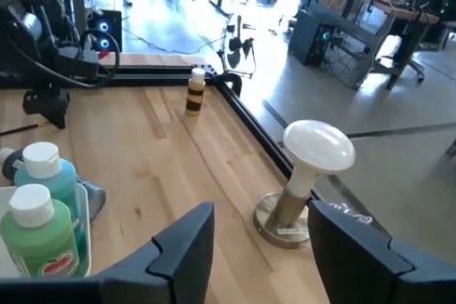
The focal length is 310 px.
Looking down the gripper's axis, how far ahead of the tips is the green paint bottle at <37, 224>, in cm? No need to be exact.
10 cm
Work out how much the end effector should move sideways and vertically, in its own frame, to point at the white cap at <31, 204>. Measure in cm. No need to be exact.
16 cm to the left, 5 cm down
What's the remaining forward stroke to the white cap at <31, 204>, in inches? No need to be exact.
4 in
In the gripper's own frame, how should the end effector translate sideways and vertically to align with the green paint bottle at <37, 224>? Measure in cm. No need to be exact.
17 cm to the left, 7 cm down
